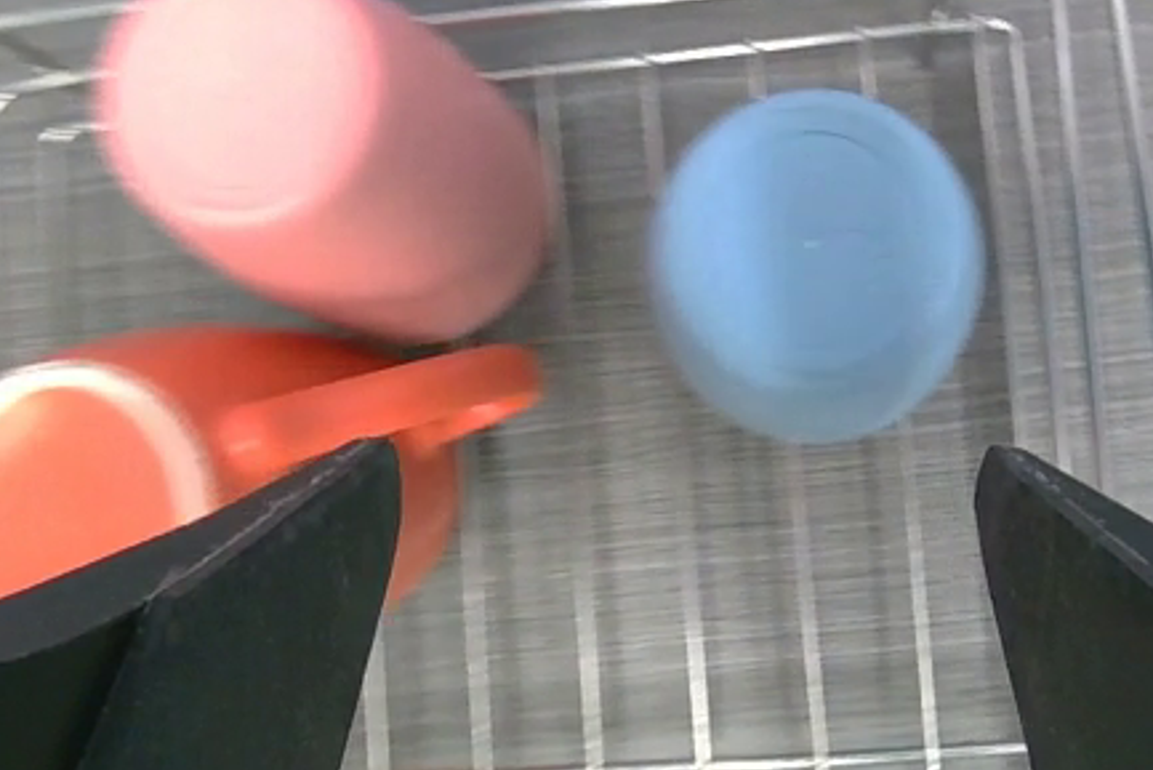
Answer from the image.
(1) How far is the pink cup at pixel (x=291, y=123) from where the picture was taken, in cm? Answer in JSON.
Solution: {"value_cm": 18}
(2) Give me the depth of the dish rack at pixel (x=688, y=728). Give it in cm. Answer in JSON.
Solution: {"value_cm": 30}
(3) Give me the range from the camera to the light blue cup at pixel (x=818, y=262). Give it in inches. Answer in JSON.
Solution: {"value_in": 7}
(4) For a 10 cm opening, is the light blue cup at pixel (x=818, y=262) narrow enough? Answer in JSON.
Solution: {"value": true}
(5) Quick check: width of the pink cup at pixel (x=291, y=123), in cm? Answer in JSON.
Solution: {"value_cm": 6}
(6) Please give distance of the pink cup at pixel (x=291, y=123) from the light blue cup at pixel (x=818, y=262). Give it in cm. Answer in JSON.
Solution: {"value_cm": 10}
